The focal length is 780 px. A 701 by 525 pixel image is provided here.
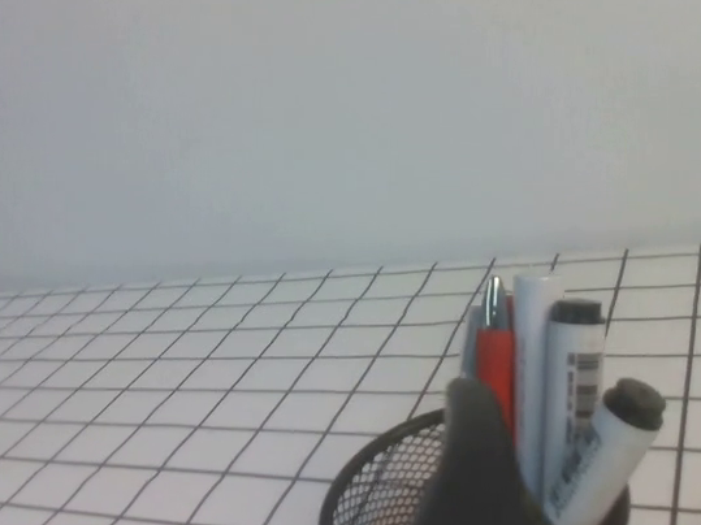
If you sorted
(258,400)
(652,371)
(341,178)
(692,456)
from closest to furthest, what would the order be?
(692,456) < (652,371) < (258,400) < (341,178)

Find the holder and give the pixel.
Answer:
[376,510]

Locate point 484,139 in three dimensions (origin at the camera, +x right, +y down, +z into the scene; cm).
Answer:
(10.3, -9.4, 60.7)

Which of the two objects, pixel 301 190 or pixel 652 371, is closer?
pixel 652 371

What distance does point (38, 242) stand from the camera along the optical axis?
2.826 feet

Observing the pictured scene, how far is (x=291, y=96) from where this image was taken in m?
0.66

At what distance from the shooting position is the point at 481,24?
56.7 cm

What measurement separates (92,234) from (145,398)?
0.938 feet

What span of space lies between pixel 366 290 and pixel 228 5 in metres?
0.26

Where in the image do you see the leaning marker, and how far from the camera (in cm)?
[610,450], 19.8 cm

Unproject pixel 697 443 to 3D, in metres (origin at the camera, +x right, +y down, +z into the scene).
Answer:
(0.168, 0.088, 0.383)

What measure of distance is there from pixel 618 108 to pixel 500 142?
8.8 centimetres

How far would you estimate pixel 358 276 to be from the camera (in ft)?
2.29

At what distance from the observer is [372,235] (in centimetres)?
69.0

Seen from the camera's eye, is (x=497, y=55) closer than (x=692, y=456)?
No

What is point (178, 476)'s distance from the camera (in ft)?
1.59

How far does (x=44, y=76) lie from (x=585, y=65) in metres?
0.49

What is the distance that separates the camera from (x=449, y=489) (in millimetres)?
85

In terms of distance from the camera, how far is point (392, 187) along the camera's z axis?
0.66 metres

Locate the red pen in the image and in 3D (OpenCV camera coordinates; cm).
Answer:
(498, 369), at (4.4, 3.2, 23.5)
